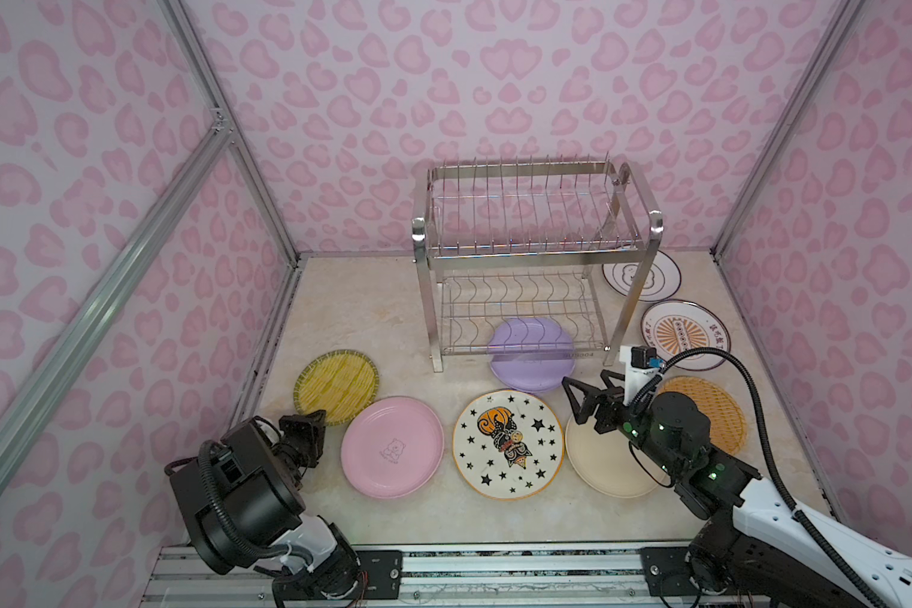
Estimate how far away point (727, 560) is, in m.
0.63
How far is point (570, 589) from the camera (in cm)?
73.6
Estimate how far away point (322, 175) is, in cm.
107.4
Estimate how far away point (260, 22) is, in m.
0.82
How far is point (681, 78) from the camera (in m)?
0.92
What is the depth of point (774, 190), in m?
1.04
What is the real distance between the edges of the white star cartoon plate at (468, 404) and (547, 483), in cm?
21.2
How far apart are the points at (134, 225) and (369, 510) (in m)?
0.63
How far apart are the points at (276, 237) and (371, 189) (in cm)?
29.9
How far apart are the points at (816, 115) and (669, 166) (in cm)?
28.7
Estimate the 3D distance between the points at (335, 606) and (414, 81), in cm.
95.8
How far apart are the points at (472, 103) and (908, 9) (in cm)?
74.0
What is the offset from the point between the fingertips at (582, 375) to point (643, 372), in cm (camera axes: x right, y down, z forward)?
6.6, -2.6, -11.1
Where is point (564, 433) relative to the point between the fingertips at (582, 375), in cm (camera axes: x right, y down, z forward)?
-1.4, 13.0, 9.4
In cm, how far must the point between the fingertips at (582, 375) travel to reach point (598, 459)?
19.5
